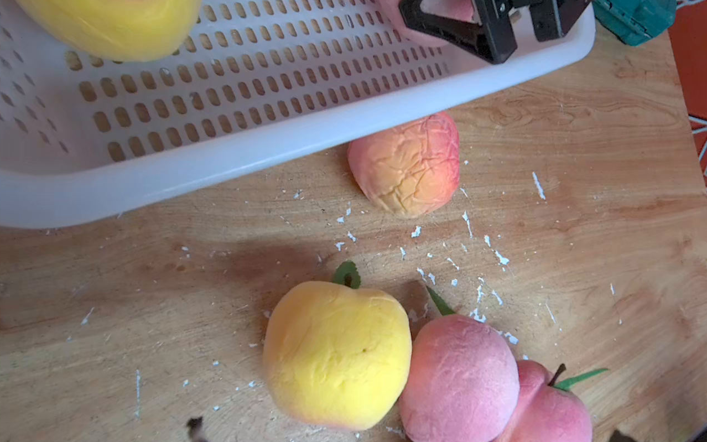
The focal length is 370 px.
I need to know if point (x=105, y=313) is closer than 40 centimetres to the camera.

yes

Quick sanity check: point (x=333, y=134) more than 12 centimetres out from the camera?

yes

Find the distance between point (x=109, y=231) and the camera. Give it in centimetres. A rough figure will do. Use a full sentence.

Point (x=109, y=231) lies at roughly 21 centimetres from the camera.

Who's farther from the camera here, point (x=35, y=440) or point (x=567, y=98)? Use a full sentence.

In terms of distance to the camera, between point (x=35, y=440) and point (x=567, y=98) the larger belongs to point (x=567, y=98).

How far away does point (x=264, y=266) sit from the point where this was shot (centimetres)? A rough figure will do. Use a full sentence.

Measured from the camera, point (x=264, y=266) is 24 centimetres away.

